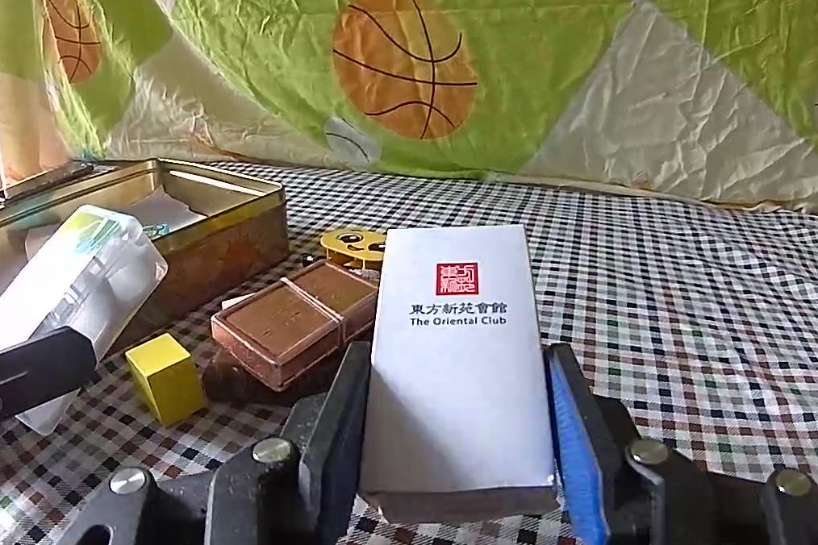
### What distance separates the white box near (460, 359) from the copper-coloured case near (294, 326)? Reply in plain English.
Roughly 10.6 centimeters.

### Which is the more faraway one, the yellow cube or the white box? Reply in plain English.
The yellow cube is the more distant one.

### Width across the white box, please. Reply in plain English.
I'd estimate 3.9 centimeters.

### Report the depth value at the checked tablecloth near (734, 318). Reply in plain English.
The checked tablecloth sits about 28.8 centimeters away.

